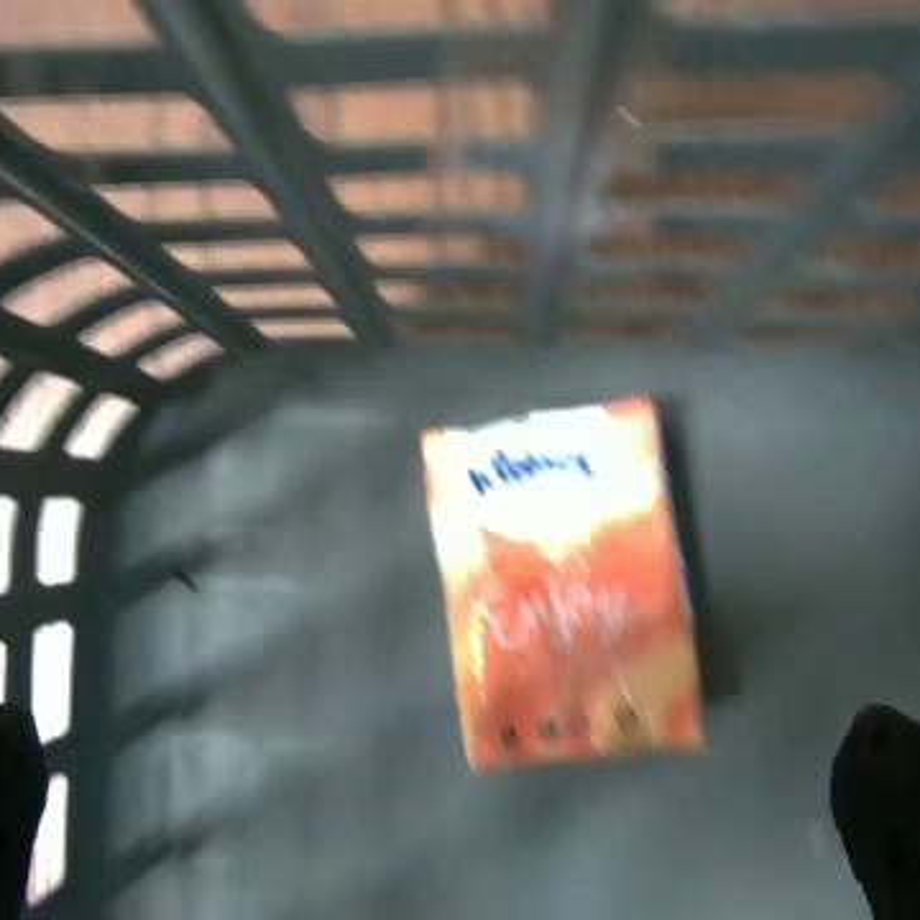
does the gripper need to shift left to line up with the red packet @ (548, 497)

No.

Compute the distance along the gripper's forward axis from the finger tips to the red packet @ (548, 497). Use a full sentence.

In the pointing direction, the distance still to close between the jaws and the red packet @ (548, 497) is 8.5 cm.

